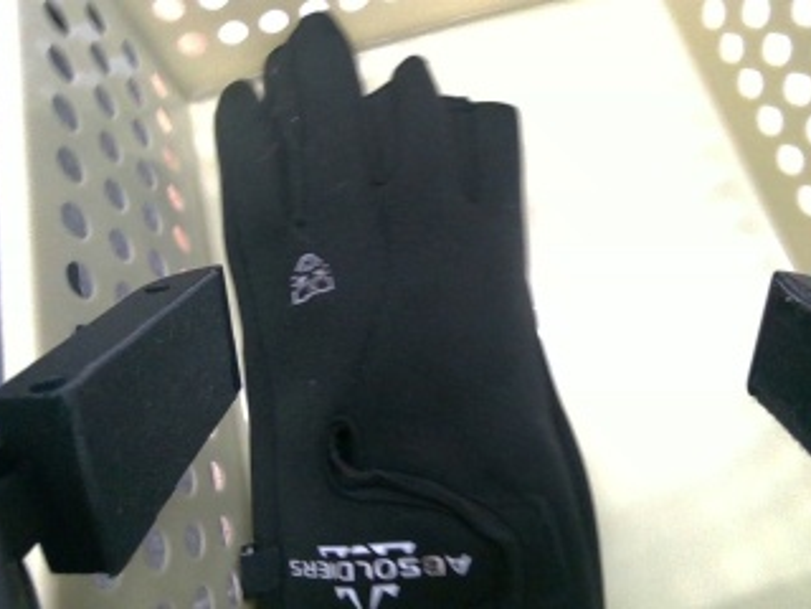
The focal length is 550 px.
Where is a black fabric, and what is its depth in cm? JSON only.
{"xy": [424, 503], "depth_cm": 14.6}
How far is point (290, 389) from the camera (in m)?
0.157
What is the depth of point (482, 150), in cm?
18.3
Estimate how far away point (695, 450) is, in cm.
16.6
